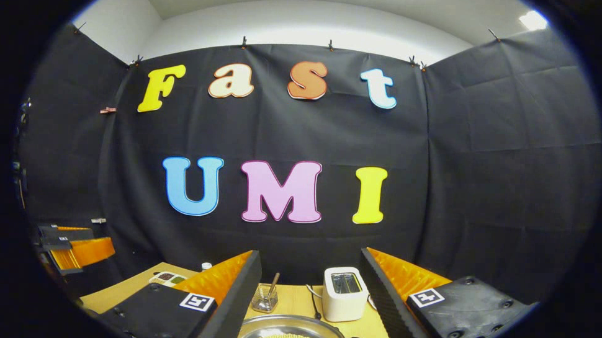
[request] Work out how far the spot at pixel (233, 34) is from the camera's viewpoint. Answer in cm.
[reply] 103.7 centimeters.
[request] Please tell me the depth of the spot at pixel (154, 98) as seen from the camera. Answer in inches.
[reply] 32.7 inches.
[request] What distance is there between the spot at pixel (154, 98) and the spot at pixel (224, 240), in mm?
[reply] 956 millimeters.
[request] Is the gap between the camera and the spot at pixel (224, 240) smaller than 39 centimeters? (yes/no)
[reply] No.
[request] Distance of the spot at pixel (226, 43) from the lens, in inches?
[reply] 40.2 inches.
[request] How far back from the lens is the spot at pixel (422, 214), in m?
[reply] 0.951 meters.
